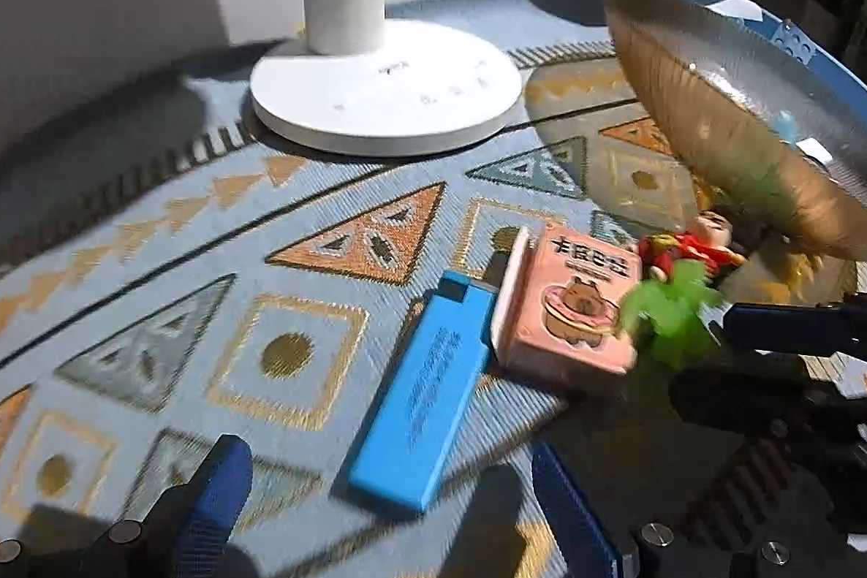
(1) Which way should the pink box at column 569, row 309 slide to reach the farther side edge of the photo, left or right?
Solution: left
(2) To hold on to the green toy with a single half-width crop, which side should I cut away, left or right?
Solution: left
